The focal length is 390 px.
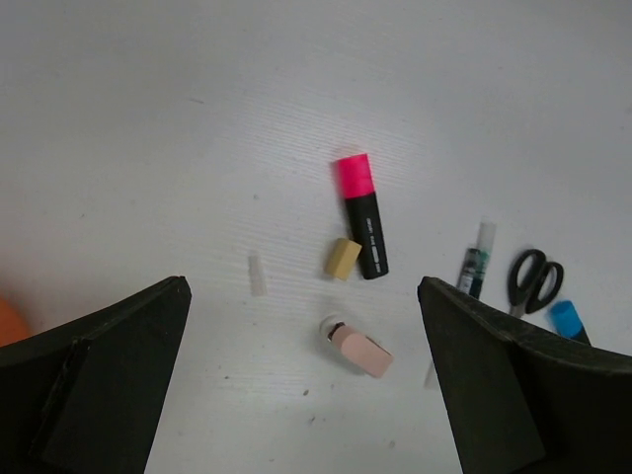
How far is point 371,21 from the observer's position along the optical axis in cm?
31.6

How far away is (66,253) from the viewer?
26.7 centimetres

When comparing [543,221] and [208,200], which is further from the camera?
[543,221]

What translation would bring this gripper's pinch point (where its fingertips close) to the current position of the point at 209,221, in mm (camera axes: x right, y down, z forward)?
(-77, -32, 145)

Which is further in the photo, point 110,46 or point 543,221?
point 543,221

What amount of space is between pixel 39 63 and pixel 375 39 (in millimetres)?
246

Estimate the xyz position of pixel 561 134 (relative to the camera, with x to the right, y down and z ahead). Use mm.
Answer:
(248, -110, 390)

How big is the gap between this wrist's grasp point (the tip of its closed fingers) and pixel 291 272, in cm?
17.0

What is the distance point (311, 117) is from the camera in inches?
12.17

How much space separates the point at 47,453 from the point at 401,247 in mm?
304

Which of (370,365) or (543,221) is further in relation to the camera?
(543,221)

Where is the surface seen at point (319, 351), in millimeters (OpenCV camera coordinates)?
(1, 94, 334)

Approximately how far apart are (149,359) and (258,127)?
0.723 feet

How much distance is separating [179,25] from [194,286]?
0.625 feet

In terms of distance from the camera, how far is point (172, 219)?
28.6 cm

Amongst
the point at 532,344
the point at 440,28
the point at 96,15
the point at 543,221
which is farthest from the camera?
the point at 543,221

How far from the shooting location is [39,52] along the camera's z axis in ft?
0.819

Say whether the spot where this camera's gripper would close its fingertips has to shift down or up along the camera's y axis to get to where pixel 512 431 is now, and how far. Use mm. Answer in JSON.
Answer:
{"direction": "down", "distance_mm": 24}

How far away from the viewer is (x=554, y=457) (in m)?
0.071

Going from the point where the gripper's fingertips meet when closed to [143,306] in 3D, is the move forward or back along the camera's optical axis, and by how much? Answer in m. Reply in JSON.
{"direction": "back", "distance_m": 0.038}

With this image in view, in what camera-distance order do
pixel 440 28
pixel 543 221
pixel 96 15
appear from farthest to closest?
pixel 543 221, pixel 440 28, pixel 96 15

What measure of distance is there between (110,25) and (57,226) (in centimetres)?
14.2

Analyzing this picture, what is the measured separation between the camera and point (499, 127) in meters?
0.366

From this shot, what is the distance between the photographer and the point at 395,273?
1.142 ft

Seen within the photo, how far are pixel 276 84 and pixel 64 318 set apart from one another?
9.12 inches

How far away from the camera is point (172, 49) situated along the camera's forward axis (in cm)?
27.3

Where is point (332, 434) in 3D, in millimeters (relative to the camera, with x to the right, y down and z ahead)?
(12, 172, 346)
